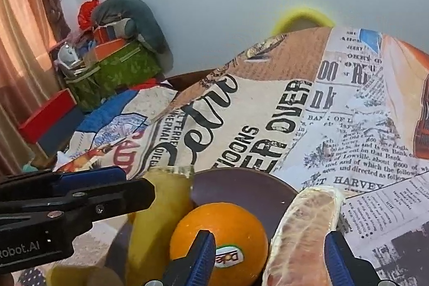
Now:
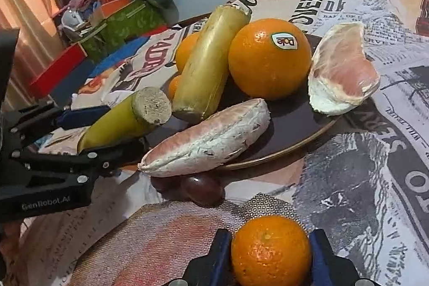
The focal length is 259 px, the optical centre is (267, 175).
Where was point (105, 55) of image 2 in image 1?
[97, 101]
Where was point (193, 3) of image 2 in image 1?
[187, 49]
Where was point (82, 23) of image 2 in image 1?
[77, 61]
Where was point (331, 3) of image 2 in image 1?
[319, 95]
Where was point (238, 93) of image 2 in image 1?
hidden
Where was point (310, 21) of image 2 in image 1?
[292, 126]
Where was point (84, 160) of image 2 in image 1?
moved
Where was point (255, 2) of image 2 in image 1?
[235, 87]
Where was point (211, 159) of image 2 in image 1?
out of view
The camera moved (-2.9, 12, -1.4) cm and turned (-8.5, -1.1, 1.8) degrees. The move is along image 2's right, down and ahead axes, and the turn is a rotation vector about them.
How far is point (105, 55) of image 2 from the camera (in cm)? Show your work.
In image 1: (97, 101)
Lens distortion: too large to triangulate
Depth by eye ~ 127.6 cm
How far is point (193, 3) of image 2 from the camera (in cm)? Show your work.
In image 1: (187, 49)
Lens distortion: too large to triangulate
Depth by eye ~ 134.9 cm
